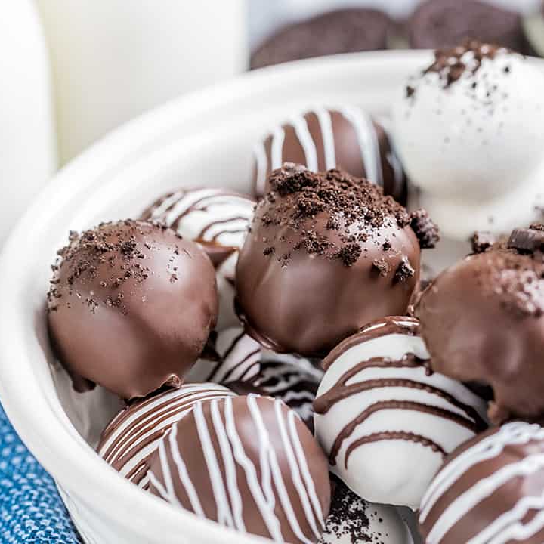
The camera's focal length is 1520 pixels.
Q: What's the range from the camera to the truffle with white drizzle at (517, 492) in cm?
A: 22.4cm
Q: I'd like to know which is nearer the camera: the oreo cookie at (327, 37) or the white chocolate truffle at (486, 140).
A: The white chocolate truffle
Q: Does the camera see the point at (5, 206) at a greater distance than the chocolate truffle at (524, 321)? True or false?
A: True
